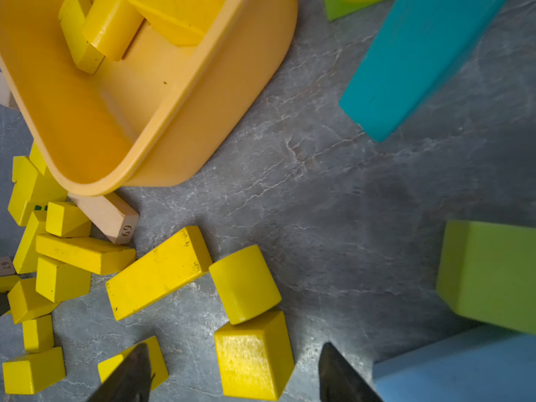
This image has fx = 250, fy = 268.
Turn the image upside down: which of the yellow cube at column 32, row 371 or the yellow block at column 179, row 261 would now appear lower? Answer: the yellow block
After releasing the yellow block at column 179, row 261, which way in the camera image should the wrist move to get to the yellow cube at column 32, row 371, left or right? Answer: left
